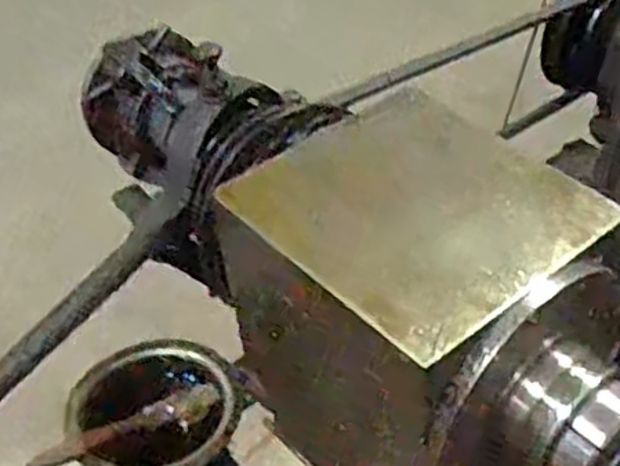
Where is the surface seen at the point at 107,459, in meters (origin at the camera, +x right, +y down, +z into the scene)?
(-0.156, 0.176, 0.673)

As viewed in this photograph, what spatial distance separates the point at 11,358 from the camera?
51.5cm

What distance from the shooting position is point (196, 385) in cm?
70.8

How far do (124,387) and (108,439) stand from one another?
0.136 feet

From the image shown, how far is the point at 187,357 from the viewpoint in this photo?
27.99 inches

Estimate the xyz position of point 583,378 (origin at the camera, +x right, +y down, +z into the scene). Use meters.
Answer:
(0.141, 0.075, 0.429)

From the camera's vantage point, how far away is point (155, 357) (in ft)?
2.312

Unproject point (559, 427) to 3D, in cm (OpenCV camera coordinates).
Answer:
(12.4, 9.6, 41.2)

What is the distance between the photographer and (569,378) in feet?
1.399

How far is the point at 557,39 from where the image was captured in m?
0.765

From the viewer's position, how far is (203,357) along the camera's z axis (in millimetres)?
713

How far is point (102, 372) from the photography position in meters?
0.698

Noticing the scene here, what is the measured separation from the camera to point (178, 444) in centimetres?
69.0
